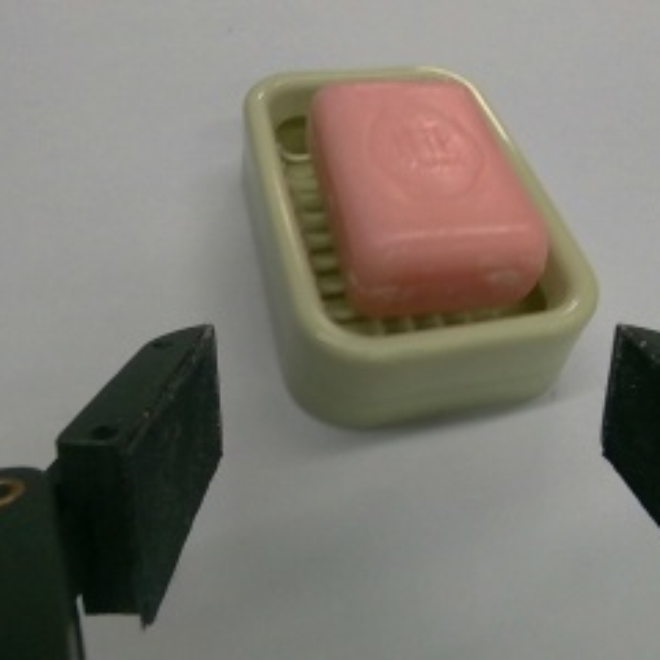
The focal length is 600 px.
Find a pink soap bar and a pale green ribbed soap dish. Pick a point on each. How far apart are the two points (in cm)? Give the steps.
Pink soap bar: at (424, 193), depth ≈ 15.6 cm
Pale green ribbed soap dish: at (427, 364), depth ≈ 14.9 cm
Difference across the image ≈ 4.4 cm
Depth difference = 15.6 − 14.9 = 0.7 cm
Distance = √(difference across the image² + depth difference²) = √(4.4² + 0.7²) = 4.5 cm
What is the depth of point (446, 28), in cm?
29.8
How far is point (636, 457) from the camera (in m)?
0.094
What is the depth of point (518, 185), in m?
0.165
